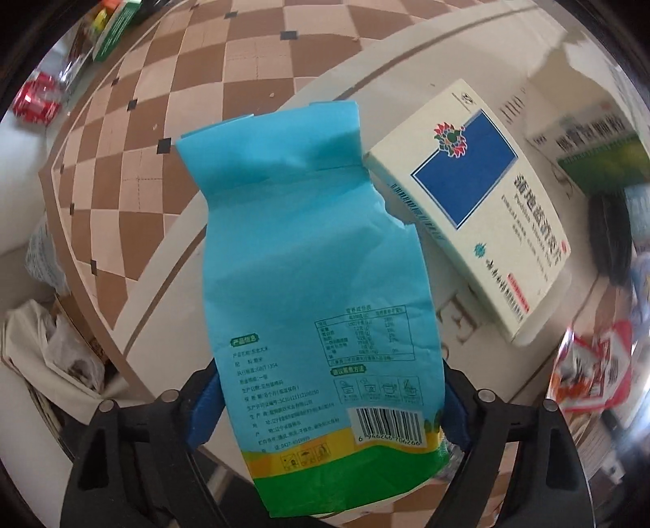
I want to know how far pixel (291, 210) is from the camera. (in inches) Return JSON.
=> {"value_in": 3.7}
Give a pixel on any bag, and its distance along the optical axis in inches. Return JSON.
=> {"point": [321, 293], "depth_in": 3.4}
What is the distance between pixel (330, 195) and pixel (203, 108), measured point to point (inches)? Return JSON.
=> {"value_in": 22.2}
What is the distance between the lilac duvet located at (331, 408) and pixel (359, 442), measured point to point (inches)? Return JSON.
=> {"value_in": null}
